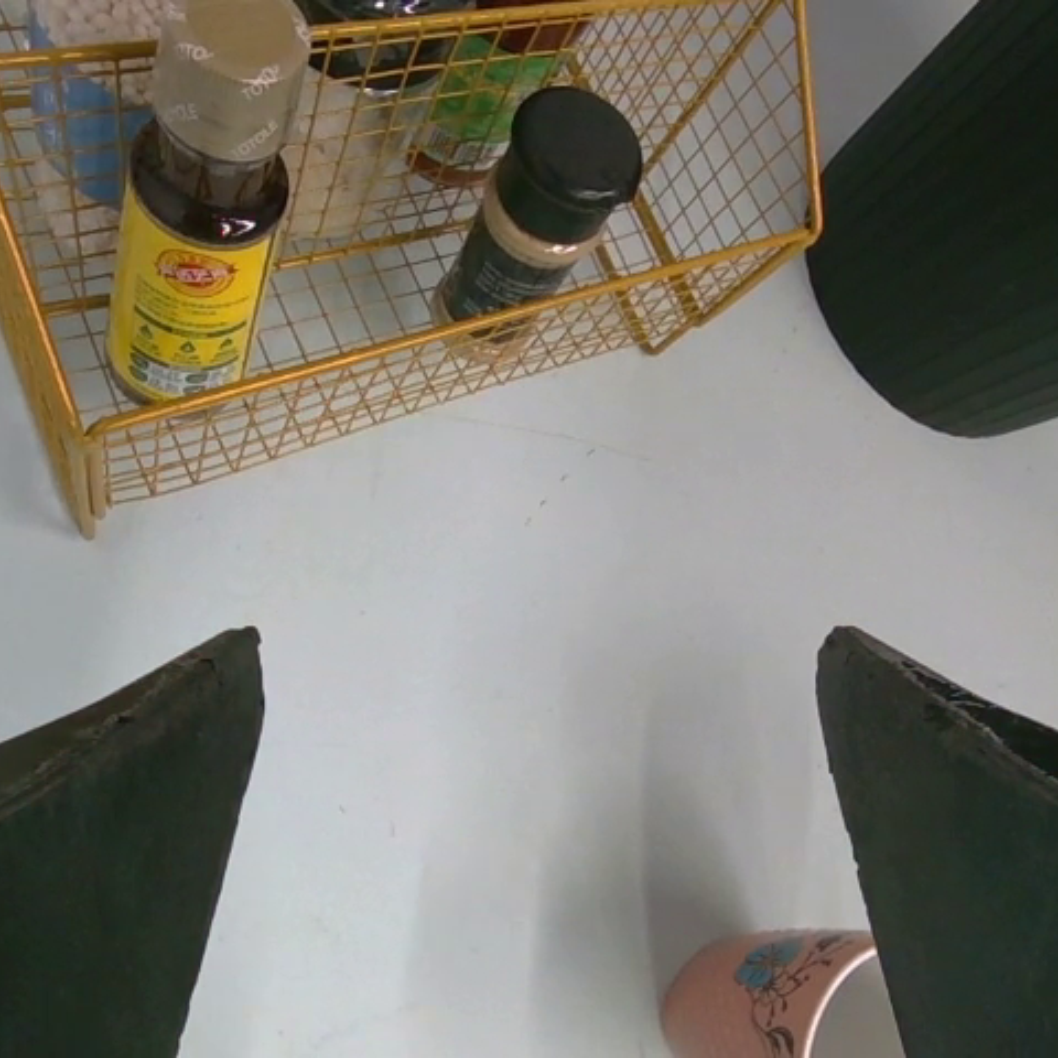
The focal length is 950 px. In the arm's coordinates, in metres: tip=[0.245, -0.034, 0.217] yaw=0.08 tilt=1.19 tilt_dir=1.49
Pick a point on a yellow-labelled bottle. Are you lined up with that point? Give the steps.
Yellow-labelled bottle: at (208, 177)
Where the gripper would land, going straight down: (317, 740)
Offset right in the picture ≈ -0.056 m
Offset up in the picture ≈ 0.112 m
Picture right, in the arm's axes = (cos(yaw), sin(yaw)) = (cos(0.08), sin(0.08)) = (0.997, 0.080)
Picture up, in the arm's axes = (-sin(yaw), cos(yaw)) = (-0.080, 0.997)
Move = offset right × picture right + offset up × picture up = -0.056 × (0.997, 0.080) + 0.112 × (-0.080, 0.997) = (-0.065, 0.107) m
Target = tip + move = (0.245, -0.034) + (-0.065, 0.107) = (0.180, 0.073) m
Distance to move = √((-0.065)² + 0.107²) = 0.125 m
Lined up (within 0.02 m)? 0.125 ≥ 0.02, so no
